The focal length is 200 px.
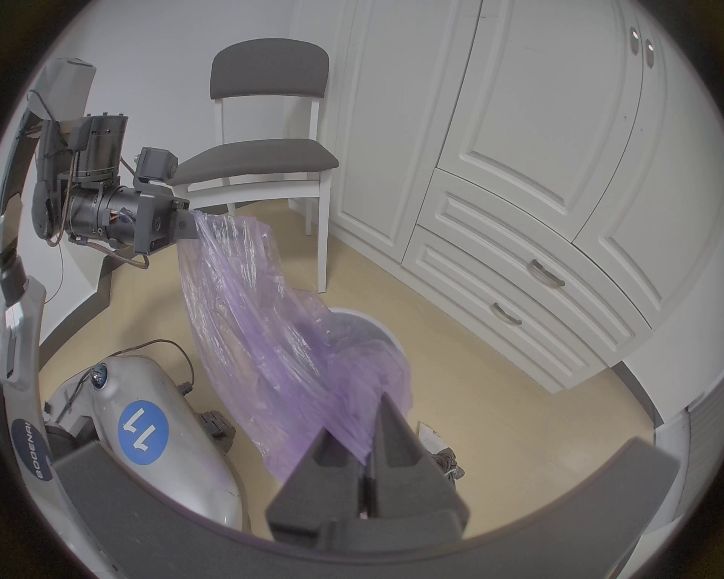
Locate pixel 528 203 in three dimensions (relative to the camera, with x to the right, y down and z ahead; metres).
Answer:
(0.396, -0.206, 0.355)

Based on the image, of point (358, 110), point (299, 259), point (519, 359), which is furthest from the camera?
point (299, 259)

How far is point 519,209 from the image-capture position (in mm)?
374

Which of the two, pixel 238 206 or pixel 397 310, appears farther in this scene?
pixel 238 206

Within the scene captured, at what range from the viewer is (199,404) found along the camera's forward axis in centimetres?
36.4

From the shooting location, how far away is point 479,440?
1.356ft

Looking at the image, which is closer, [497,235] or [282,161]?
[282,161]

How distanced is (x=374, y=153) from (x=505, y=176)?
1.317ft

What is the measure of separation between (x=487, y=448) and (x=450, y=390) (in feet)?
0.692

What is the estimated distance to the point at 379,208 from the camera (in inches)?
26.28

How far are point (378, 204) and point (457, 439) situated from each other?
77.4 cm

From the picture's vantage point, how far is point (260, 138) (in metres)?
0.864

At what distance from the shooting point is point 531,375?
54.9cm

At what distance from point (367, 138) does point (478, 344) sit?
81.0cm

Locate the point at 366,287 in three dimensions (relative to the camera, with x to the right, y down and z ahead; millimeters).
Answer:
(17, -11, 747)

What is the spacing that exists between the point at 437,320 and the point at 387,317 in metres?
0.191

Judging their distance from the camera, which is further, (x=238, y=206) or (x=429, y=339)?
(x=238, y=206)

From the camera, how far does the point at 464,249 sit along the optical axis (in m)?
0.532

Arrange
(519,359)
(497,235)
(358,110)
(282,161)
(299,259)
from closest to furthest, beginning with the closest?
(282,161) → (497,235) → (358,110) → (519,359) → (299,259)

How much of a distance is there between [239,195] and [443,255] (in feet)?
1.923

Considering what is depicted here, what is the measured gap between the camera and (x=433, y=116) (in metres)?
0.387

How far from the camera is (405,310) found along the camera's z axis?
0.699 m

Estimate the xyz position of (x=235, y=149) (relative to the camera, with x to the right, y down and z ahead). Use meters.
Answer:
(-0.336, -0.373, 0.391)
